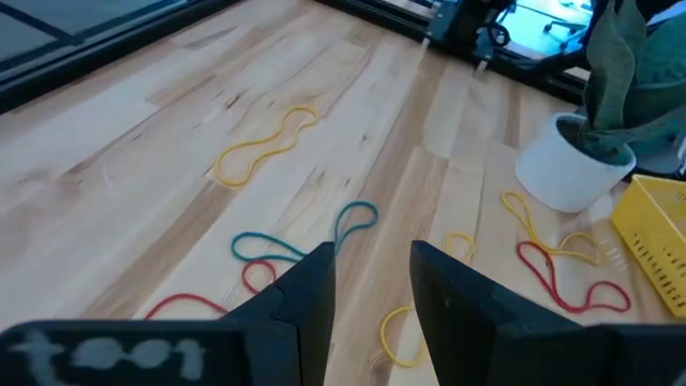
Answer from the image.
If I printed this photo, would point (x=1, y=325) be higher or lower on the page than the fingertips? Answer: Lower
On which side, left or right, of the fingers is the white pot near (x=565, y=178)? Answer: Right
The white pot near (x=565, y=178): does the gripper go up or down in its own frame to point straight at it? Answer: Down
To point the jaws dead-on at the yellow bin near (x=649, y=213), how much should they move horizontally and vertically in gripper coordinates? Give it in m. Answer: Right: 0.306 metres / down: 0.084 metres
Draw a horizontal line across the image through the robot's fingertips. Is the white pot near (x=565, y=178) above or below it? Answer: Above
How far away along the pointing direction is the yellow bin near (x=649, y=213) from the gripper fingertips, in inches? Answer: 9.3 inches
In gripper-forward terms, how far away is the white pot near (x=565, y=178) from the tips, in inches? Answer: 10.6 inches
